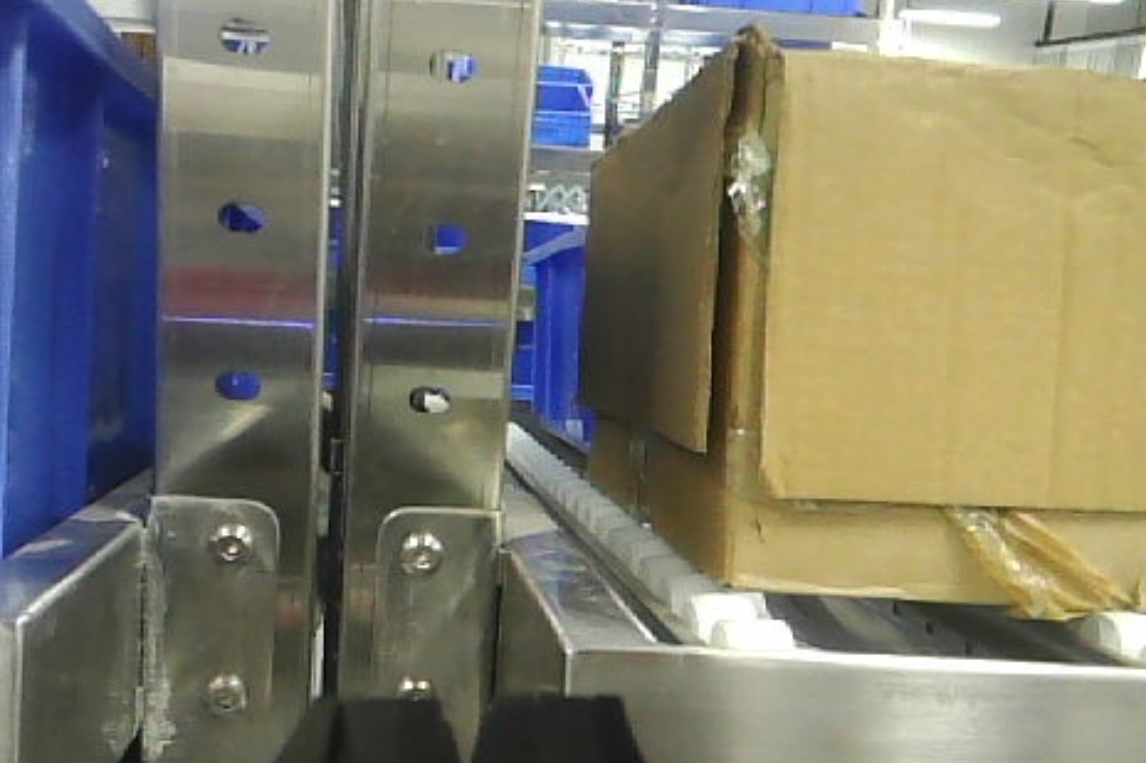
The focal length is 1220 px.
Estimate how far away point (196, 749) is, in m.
0.370
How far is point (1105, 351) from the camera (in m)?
0.436
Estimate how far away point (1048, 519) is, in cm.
41.3
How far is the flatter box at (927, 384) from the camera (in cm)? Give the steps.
True size: about 18.3 cm
Edge pixels: (913, 596), (949, 66)
Size in the image = sqrt((949 - 913)^2 + (596 - 66)^2) = 531 px
Distance = focal length * true size / size in the image = 1220 * 18.3 / 531 = 42.0 cm
